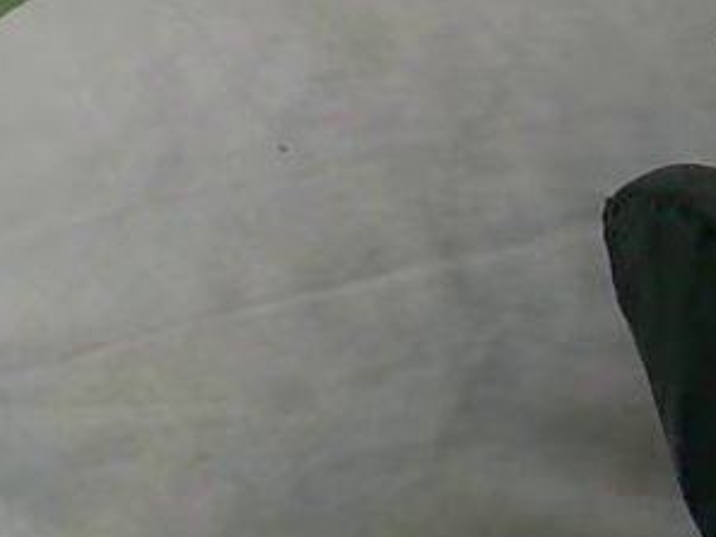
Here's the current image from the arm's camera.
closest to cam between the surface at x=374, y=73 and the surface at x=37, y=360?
surface at x=37, y=360
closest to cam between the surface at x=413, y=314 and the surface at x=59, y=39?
surface at x=413, y=314
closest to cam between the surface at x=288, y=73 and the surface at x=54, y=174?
surface at x=54, y=174
